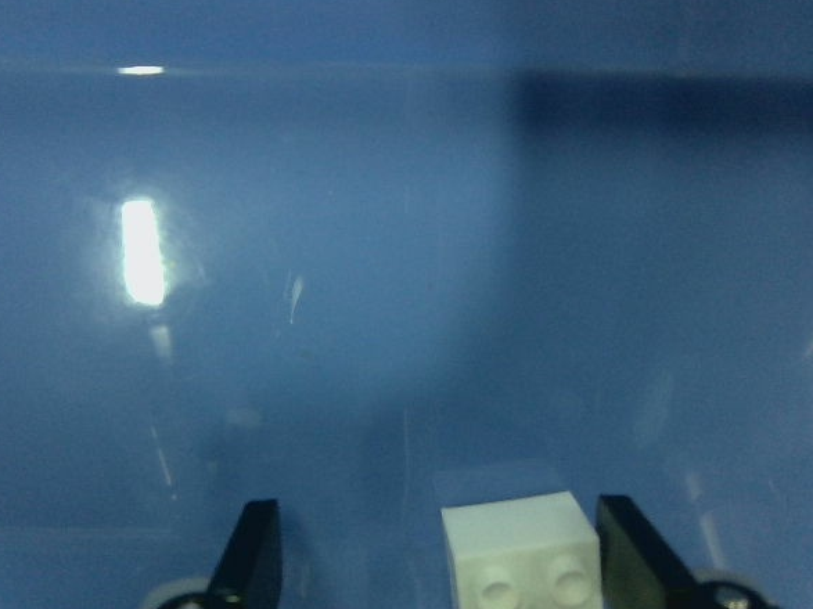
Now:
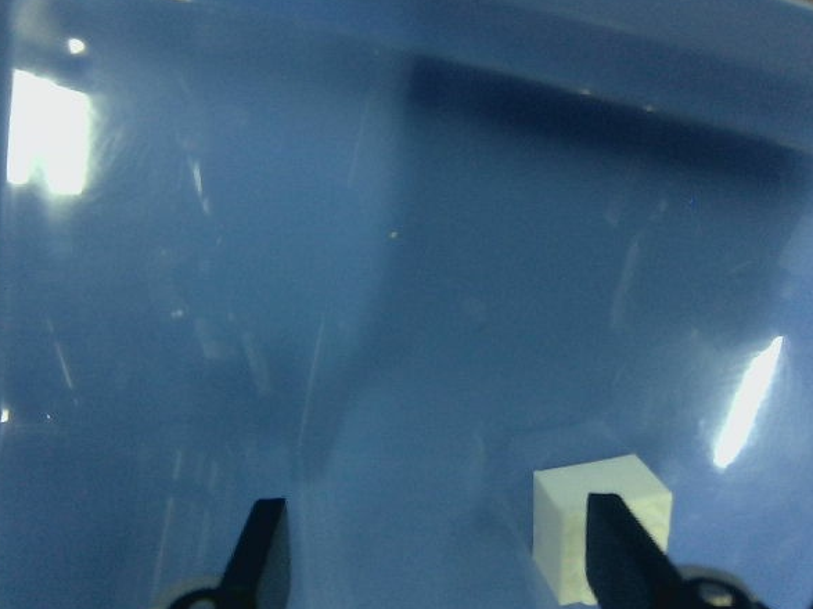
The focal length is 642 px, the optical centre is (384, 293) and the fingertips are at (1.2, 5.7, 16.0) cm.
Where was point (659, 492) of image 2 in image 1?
[583, 535]
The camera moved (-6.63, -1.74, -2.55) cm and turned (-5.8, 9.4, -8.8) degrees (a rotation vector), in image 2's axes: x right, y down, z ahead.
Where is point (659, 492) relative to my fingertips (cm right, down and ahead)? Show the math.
In image 1: (583, 535)
Lens distortion: small
Without the rotation = (583, 535) rotated by (5.8, -9.4, 8.8) degrees = (436, 475)
Shift in x = 436 − 659 = -223 px
Pixels from centre = 436 − 384 = 52 px
Depth = (focal length × move right − pixels from centre × move ahead) / shift = (642 × (-6.63) − 52 × (-2.55)) / (-223) = (-4256.46 − (-132.6)) / (-223) = -4123.86 / (-223) = 18.5 cm
Right of the camera = (x − centre x) × depth / focal length = (659 − 384) × 18.5 / 642 = 7.9 cm
Down from the camera = (y − centre y) × depth / focal length = (492 − 293) × 18.5 / 642 = 5.7 cm
From the fingertips = (right, down, depth) − fingertips = (7.9, 5.7, 18.5) − (1.2, 5.7, 16.0) = (6.7, 0.0, 2.5) cm
Would closing now pinch that exact spot? no
